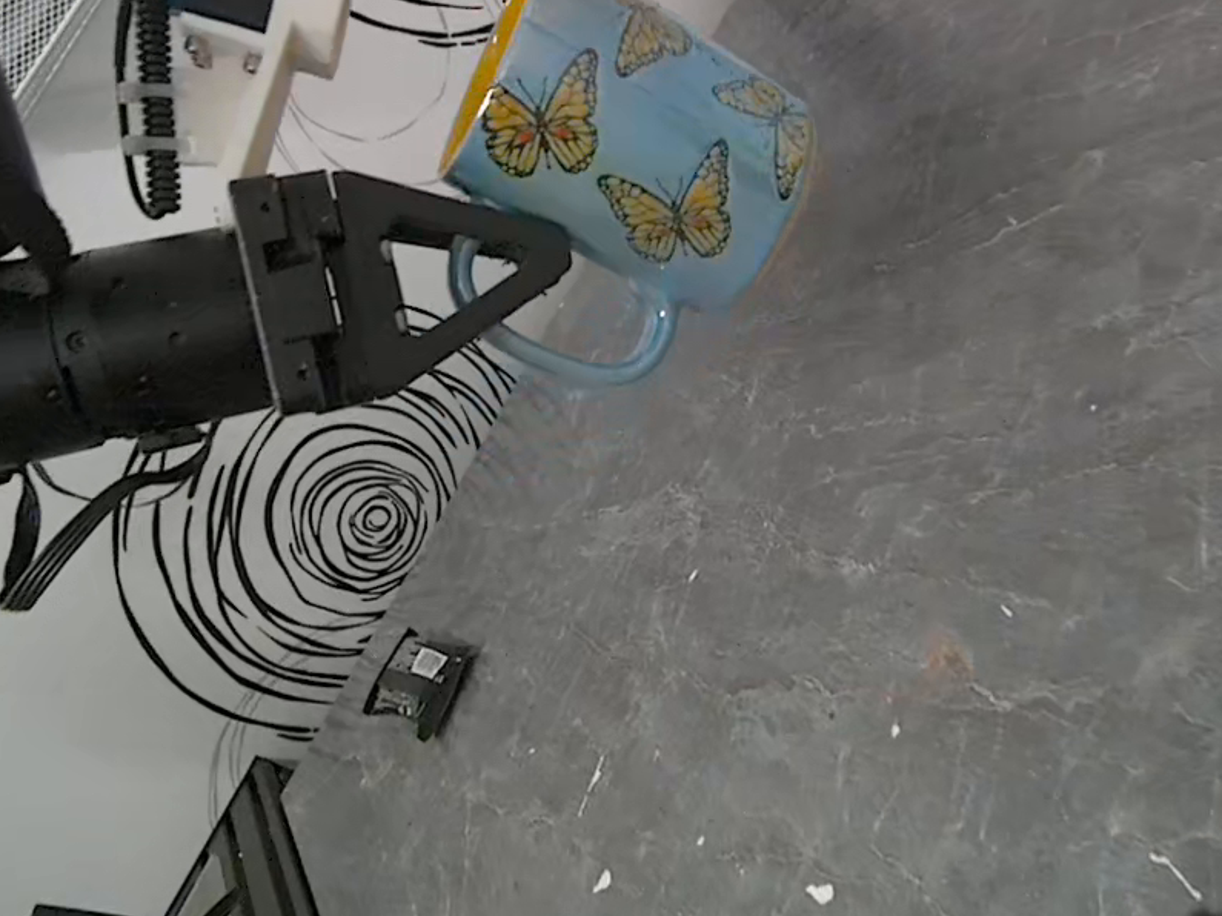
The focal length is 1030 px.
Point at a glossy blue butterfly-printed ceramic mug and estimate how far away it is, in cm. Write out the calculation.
Pixel: (629, 134)
Opposite edges: (462, 105), (748, 283)
Span in pixels = √((748 − 462)² + (283 − 105)²) = 337 px
Real span ≈ 11.1 cm
Depth = focal length × real span / span in pixels = 1030 × 11.1 / 337 = 33.9 cm
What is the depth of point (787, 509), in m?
0.450
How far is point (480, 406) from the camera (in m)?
0.828
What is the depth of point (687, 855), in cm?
39.0
